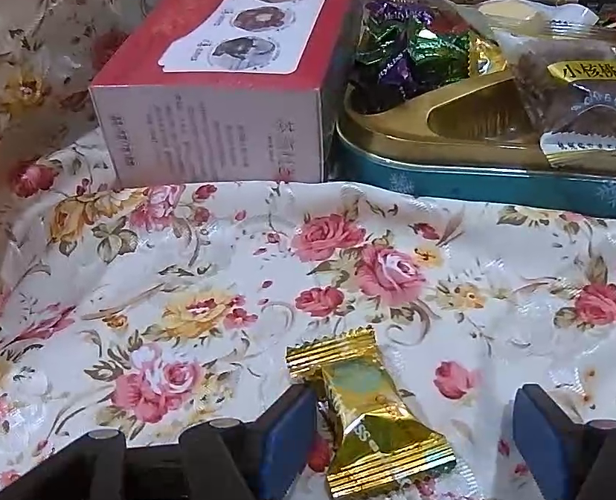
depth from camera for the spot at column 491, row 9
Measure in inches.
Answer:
Roughly 11.0 inches.
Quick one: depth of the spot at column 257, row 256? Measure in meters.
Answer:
It's about 0.213 meters away.
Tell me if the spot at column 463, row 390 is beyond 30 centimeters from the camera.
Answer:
No.
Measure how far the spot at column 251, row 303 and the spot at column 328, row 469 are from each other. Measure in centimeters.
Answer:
About 7.2 centimeters, straight-line.
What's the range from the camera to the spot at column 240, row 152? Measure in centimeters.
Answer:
That's 22.2 centimeters.
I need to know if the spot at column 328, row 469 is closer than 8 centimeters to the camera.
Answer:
No.
